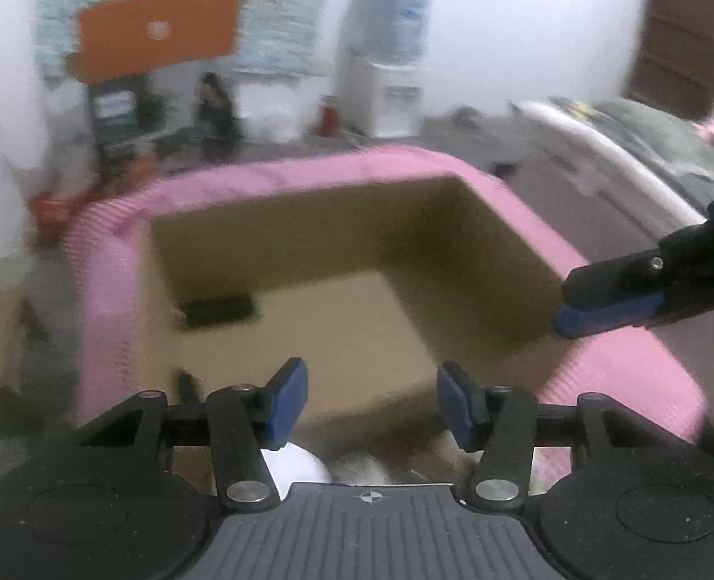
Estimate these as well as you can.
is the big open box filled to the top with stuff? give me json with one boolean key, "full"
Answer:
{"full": false}
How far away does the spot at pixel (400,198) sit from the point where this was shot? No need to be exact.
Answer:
40 cm
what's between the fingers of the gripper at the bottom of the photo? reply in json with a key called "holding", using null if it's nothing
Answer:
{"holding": null}
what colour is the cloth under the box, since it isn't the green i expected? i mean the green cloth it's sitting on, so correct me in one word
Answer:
pink
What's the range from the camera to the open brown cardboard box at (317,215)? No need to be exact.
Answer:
38 cm
